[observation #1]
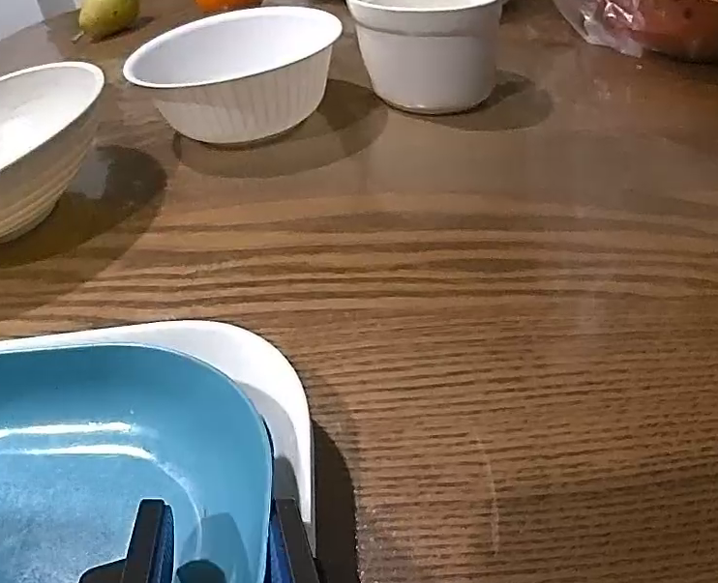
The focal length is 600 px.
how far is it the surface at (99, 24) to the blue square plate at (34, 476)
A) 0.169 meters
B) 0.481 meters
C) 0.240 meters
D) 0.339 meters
B)
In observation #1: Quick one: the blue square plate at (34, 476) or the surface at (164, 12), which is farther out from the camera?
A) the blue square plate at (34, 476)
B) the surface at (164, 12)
B)
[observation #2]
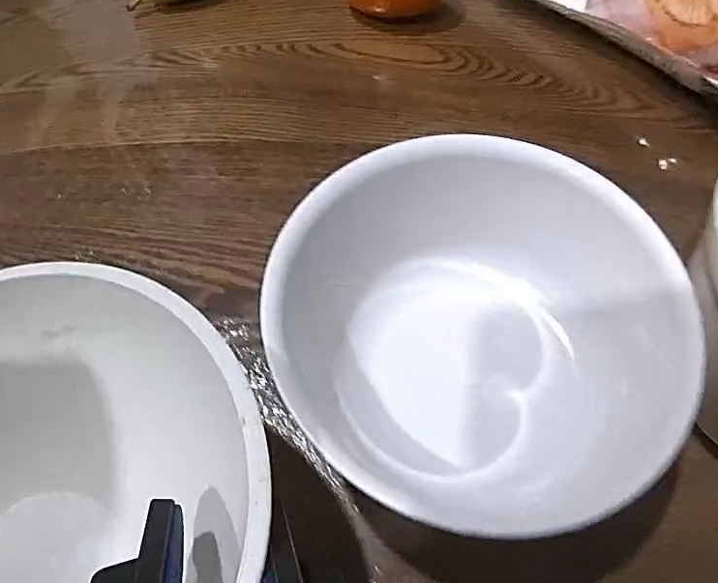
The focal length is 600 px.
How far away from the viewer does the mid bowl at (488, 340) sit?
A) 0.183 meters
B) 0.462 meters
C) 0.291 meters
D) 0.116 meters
A)
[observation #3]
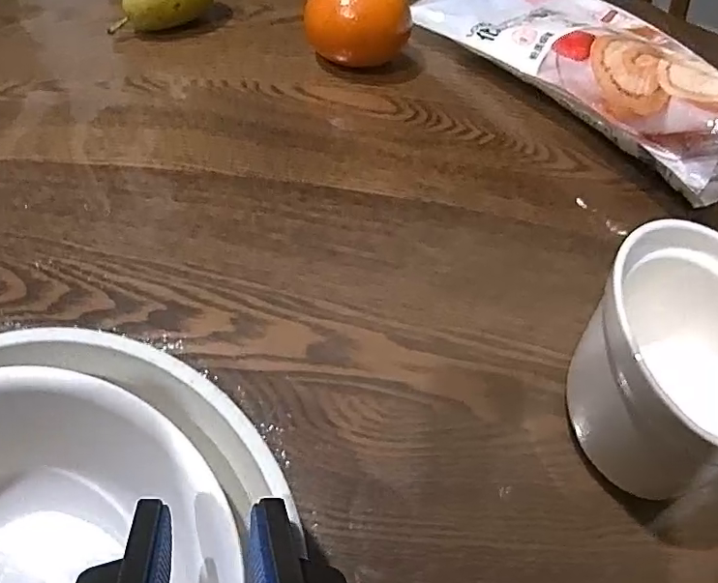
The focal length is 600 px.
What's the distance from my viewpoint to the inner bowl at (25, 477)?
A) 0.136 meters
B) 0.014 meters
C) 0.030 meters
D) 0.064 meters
A)
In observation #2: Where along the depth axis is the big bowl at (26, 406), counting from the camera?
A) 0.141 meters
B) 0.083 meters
A)
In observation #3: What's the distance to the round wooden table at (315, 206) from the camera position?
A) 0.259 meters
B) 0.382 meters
A)
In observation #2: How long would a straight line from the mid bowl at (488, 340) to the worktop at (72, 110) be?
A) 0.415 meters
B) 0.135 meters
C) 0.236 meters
C)
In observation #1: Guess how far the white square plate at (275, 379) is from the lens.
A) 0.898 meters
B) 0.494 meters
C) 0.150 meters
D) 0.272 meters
C)
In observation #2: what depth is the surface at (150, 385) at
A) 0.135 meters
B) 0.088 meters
A)
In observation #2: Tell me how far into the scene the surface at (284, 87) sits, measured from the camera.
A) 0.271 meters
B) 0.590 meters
A)
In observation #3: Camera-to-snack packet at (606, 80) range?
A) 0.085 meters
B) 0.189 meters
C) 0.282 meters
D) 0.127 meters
C)
